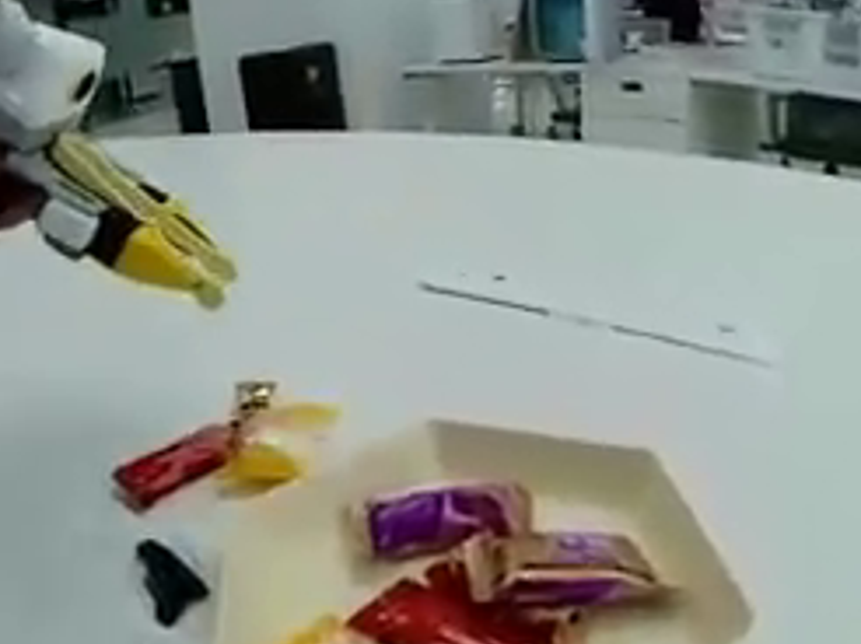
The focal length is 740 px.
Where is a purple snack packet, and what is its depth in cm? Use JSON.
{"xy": [425, 519], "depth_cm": 31.9}
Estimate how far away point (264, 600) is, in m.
0.30
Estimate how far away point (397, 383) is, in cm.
48.4
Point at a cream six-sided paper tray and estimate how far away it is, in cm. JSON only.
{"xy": [292, 565], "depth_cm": 32.4}
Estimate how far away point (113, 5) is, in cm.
506.5
